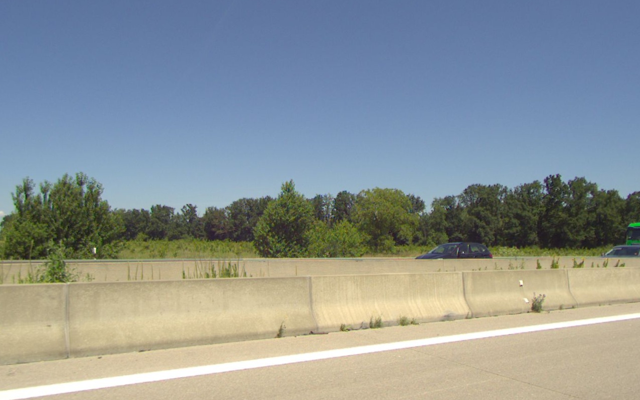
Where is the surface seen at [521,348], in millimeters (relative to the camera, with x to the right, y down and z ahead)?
(2623, 1886, 6662)

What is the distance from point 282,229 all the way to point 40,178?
1567 cm

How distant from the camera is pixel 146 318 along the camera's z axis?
6.10 meters

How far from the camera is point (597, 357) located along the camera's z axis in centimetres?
630

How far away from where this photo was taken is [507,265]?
37.6 ft

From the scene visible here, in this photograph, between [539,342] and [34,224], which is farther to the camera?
[34,224]

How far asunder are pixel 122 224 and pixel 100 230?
1.31 m

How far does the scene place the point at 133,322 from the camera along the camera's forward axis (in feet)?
19.7

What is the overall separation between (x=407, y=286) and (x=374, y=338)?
206 centimetres

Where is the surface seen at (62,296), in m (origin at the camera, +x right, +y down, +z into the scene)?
(-3.05, 1.10, 5.58)

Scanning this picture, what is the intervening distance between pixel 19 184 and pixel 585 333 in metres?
28.3

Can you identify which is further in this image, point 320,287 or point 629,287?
point 629,287

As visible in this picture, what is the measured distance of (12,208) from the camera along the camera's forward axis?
89.0 feet

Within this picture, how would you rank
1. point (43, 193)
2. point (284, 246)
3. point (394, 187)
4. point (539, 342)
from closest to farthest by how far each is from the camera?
1. point (539, 342)
2. point (43, 193)
3. point (284, 246)
4. point (394, 187)

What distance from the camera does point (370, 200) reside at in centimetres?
7701

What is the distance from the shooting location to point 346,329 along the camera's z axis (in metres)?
7.45

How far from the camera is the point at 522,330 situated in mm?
7908

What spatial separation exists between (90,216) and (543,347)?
89.6ft

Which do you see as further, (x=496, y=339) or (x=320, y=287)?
(x=320, y=287)

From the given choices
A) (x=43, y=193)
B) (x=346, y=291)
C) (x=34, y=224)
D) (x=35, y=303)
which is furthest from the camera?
(x=43, y=193)

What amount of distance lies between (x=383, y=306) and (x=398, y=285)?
0.57m

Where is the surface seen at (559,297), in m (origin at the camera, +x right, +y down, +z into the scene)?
(5.25, 2.08, 11.32)

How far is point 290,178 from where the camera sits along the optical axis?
3483 cm
